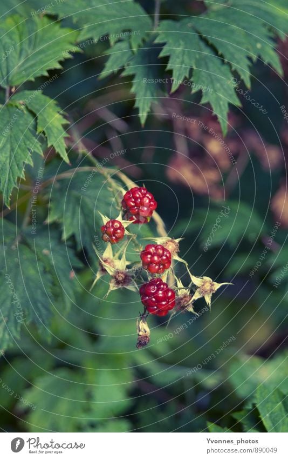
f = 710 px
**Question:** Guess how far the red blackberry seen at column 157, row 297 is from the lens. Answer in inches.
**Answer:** ~10.8 inches

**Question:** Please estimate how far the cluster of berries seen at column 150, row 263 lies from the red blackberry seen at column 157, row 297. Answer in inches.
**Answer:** ~0.5 inches

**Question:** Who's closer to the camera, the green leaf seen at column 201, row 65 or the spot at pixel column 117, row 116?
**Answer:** the green leaf seen at column 201, row 65

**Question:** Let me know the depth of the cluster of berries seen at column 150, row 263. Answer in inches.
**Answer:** ~10.7 inches

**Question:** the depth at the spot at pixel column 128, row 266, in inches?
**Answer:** ~11.0 inches

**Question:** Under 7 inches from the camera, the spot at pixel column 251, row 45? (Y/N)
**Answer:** N

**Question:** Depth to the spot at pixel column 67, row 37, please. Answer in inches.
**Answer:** ~12.3 inches

